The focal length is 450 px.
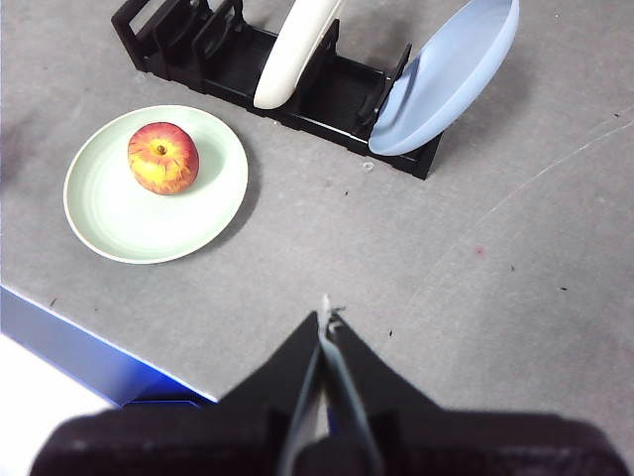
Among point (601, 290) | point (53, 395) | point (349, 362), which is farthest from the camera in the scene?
point (601, 290)

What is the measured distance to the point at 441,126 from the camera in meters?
0.389

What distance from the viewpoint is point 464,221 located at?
0.494m

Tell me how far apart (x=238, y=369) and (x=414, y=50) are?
45.4 cm

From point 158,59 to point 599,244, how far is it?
553mm

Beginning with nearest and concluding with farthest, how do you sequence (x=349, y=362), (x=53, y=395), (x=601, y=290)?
1. (x=349, y=362)
2. (x=53, y=395)
3. (x=601, y=290)

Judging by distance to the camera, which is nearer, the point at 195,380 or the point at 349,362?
the point at 349,362

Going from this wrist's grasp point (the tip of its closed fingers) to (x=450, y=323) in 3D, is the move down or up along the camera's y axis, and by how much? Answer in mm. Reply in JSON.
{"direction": "down", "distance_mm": 62}

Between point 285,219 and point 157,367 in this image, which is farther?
point 285,219

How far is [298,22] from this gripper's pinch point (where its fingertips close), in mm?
336

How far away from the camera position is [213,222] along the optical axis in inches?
19.05

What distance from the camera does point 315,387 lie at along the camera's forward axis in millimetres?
108

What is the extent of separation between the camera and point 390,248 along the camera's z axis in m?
0.483

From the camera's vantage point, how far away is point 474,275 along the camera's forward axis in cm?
47.0

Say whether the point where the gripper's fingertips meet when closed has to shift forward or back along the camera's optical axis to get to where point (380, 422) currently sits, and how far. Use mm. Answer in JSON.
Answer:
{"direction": "back", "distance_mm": 67}

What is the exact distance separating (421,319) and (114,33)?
1.792ft

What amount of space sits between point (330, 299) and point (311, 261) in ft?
0.155

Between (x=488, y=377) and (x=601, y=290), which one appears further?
(x=601, y=290)

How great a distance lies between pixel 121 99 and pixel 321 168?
26.9 cm

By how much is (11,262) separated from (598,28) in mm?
778

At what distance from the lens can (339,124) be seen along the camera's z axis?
539mm

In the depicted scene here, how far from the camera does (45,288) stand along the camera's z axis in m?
0.467

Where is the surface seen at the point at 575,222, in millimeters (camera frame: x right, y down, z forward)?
(274, -15, 492)

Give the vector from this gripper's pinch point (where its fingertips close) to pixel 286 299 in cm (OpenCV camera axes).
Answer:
(-3.9, 4.0, 32.8)

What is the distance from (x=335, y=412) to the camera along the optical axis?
0.104 meters

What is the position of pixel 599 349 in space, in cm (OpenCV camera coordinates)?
(26.9, 11.1, 44.0)

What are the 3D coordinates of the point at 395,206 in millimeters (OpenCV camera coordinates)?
(80, -34, 503)
